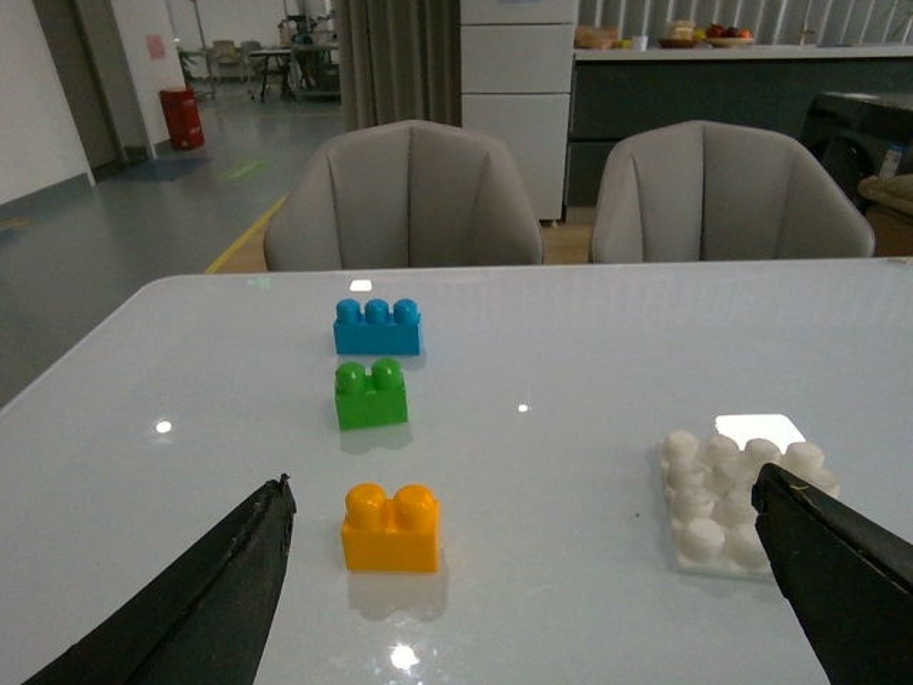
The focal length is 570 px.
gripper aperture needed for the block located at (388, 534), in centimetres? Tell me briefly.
6.2 cm
